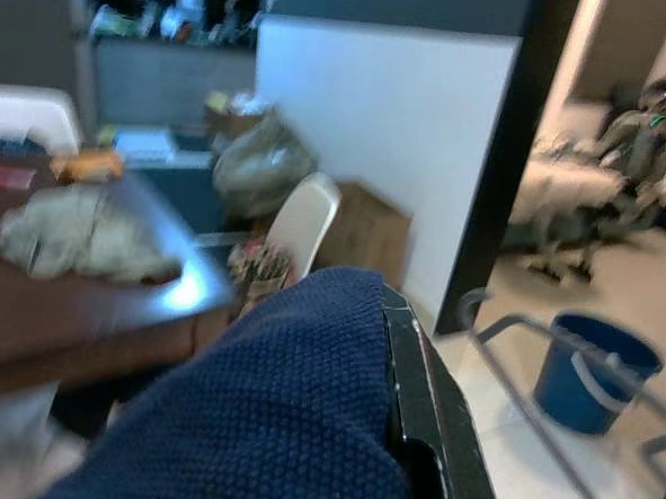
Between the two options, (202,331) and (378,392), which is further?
(202,331)

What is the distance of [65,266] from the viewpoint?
0.605 meters

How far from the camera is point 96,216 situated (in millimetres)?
711

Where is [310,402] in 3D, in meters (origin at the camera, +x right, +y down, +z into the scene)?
(-0.003, 0.021, 0.064)

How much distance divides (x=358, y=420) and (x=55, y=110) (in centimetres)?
157.7

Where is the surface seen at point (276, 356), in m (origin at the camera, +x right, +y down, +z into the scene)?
(-0.009, 0.016, 0.070)

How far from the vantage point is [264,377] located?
67 mm

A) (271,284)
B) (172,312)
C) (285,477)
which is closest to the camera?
(285,477)

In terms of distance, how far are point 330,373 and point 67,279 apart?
621 mm

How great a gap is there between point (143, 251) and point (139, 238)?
0.053 metres

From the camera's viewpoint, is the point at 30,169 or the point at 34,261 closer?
the point at 34,261

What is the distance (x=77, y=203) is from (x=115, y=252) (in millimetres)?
136

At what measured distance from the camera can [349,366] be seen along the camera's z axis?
71 mm

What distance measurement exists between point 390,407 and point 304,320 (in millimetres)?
20

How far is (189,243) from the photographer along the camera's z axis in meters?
0.708

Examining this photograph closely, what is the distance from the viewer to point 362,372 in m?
0.071

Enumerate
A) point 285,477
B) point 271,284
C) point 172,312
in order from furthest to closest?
1. point 271,284
2. point 172,312
3. point 285,477

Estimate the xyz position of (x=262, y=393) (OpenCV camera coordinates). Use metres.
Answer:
(-0.010, 0.020, 0.065)

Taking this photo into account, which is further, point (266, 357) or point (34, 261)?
point (34, 261)

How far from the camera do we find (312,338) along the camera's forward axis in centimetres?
7.4

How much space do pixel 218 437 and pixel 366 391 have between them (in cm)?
2.2

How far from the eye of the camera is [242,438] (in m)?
0.061

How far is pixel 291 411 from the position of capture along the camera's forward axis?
0.206 feet
